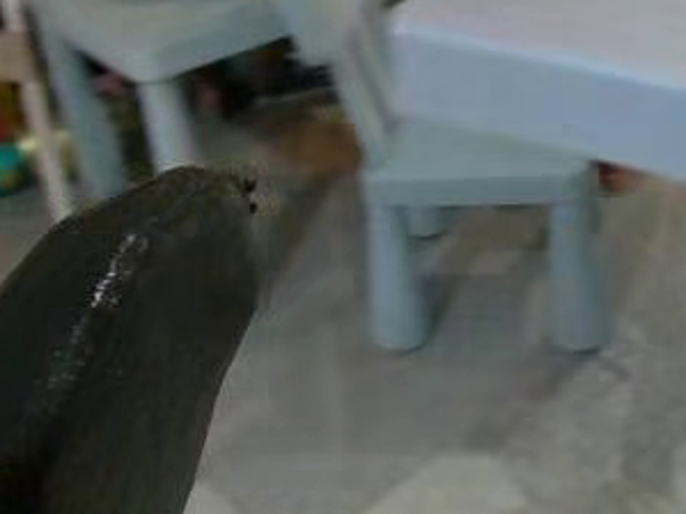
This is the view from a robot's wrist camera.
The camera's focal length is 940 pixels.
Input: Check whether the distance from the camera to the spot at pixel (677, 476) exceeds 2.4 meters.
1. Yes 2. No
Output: 2
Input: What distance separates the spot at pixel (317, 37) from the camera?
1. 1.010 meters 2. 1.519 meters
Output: 1
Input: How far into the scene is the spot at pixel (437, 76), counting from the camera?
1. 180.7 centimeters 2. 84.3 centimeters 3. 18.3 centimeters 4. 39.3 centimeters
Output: 4
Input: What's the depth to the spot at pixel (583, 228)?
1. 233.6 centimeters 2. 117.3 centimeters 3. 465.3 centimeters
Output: 2
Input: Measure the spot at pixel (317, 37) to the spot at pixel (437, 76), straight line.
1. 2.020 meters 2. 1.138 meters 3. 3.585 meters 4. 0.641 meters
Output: 4
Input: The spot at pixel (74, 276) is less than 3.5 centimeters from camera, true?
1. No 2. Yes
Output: 1
